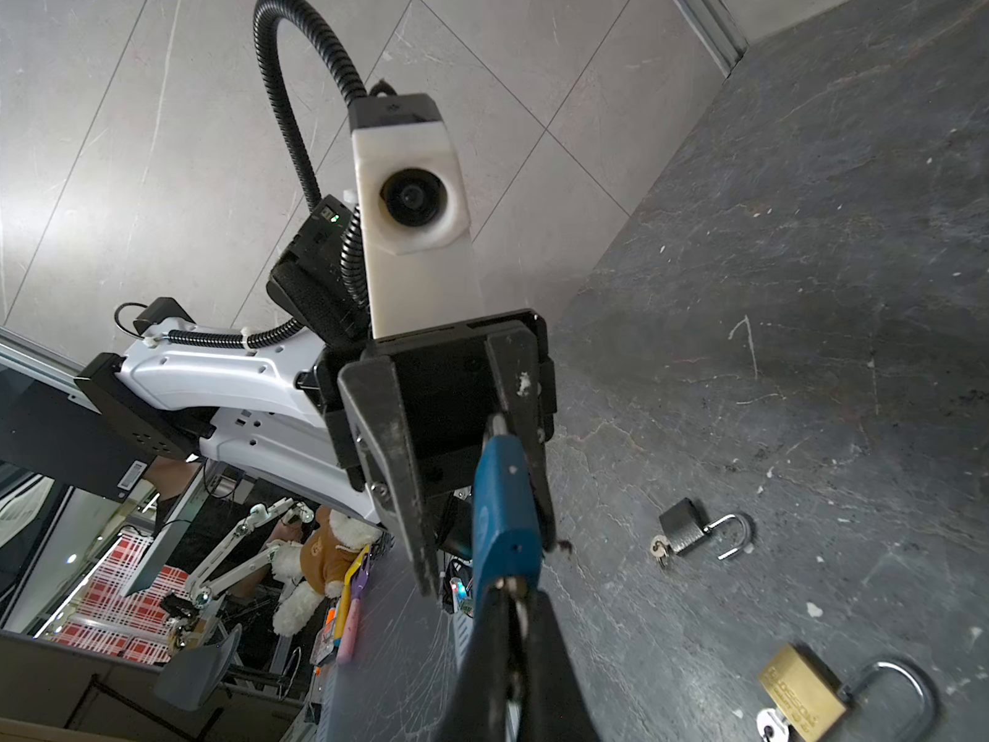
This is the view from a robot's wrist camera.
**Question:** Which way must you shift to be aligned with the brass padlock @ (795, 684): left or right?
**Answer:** right

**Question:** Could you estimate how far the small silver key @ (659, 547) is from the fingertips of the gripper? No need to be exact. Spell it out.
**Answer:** twenty-eight centimetres

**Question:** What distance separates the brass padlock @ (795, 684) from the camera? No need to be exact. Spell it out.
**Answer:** twenty-two centimetres

